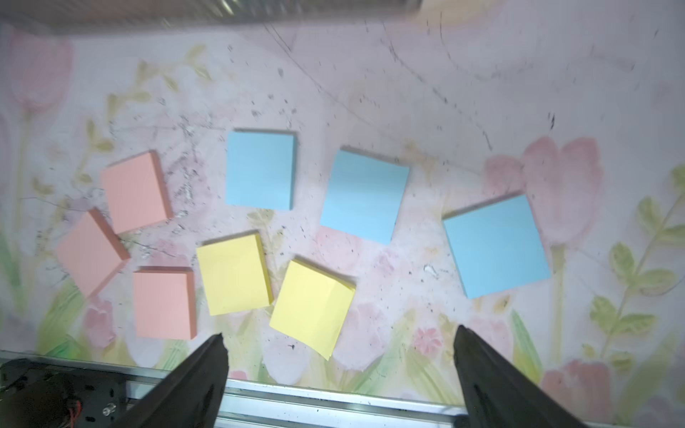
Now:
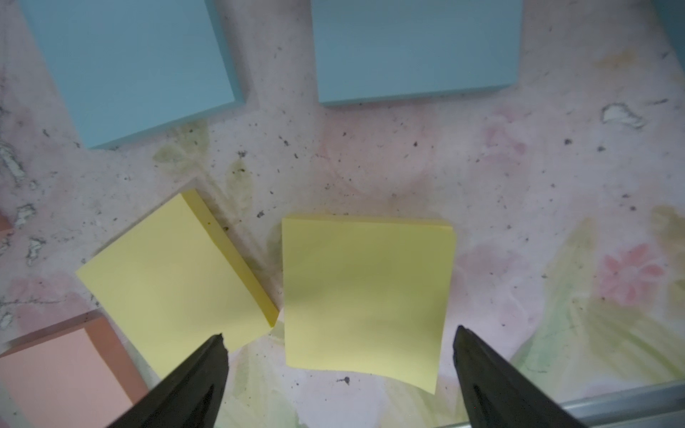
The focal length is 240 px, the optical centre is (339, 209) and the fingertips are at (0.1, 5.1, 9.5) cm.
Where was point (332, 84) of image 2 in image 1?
[325, 218]
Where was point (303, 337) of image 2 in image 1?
[280, 315]
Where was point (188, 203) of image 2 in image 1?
[256, 239]
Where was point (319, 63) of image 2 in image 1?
[323, 211]
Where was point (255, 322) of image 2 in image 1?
[263, 299]
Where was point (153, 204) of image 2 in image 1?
[238, 231]
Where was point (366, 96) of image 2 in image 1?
[336, 229]
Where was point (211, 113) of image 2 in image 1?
[277, 209]
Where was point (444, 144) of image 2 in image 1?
[363, 255]
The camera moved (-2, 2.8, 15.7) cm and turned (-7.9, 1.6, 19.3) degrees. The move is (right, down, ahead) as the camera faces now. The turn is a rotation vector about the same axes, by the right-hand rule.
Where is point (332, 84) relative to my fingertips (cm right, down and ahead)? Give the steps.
Same point in image 1: (325, 218)
Lens distortion: small, but non-square pixels can throw off triangulation
Depth by eye ≈ 9.6 cm
Right of the camera ≈ -0.3 cm
Down from the camera ≈ -4.7 cm
Offset = (right, down, depth) - fingertips = (-0.3, -4.7, 9.6) - (0.1, 5.1, 9.5) = (-0.4, -9.8, 0.1) cm
Is that point where the fingertips would close? no
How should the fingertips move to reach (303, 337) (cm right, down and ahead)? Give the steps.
Same point in image 1: (280, 315)
Lens distortion: small, but non-square pixels can throw off triangulation
Depth by eye ≈ 12.4 cm
Right of the camera ≈ -1.9 cm
Down from the camera ≈ 6.2 cm
Offset = (right, down, depth) - fingertips = (-1.9, 6.2, 12.4) - (0.1, 5.1, 9.5) = (-2.0, 1.1, 2.9) cm
Is that point where the fingertips would close? no
